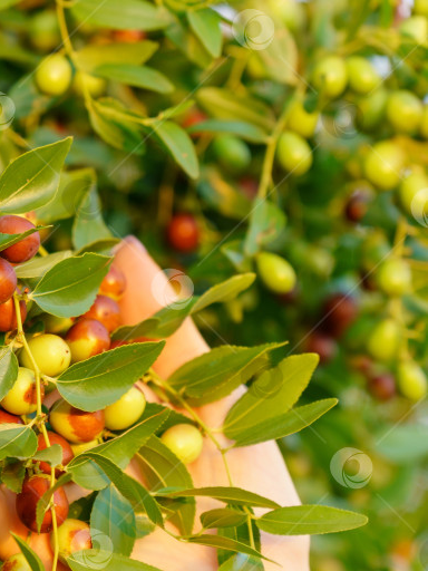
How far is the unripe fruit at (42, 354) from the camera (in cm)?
85.0
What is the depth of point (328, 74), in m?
1.034
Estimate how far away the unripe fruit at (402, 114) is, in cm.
103.8
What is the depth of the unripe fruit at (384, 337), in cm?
107.7
